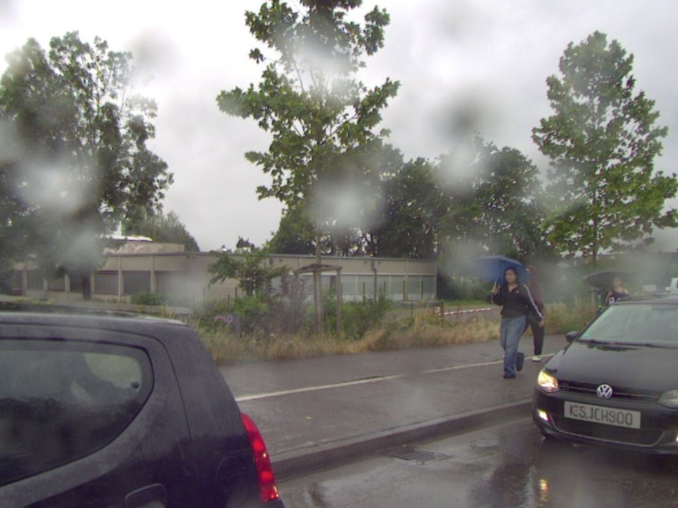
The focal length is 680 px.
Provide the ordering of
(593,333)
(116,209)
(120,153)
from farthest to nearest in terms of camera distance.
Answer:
(120,153)
(116,209)
(593,333)

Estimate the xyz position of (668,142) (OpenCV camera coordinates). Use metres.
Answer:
(9.57, -3.12, 22.13)

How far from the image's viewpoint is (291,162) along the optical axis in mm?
13852

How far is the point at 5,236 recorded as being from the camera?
32721 millimetres

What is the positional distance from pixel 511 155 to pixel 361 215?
16323mm

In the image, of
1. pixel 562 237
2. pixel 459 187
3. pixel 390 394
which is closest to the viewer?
pixel 390 394

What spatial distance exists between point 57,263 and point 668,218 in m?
30.4

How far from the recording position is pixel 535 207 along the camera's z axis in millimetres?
73533

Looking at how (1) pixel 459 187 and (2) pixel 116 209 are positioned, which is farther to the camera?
(1) pixel 459 187

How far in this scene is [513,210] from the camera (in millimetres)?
65667

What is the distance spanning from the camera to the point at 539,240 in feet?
217

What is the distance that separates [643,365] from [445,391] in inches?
111

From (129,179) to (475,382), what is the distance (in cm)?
2975

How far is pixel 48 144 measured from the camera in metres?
32.3

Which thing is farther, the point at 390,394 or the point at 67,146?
the point at 67,146

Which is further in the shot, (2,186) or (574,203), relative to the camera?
(2,186)

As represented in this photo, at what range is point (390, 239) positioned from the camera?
75187 millimetres

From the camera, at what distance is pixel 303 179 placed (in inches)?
538

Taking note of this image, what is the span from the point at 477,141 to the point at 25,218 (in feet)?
163

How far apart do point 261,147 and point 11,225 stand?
73.0 feet

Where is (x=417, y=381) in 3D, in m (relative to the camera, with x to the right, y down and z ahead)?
(1.03, 1.68, 9.50)

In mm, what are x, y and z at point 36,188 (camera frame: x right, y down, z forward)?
(-16799, -3545, 36199)

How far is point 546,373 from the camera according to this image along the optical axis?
6.66 meters
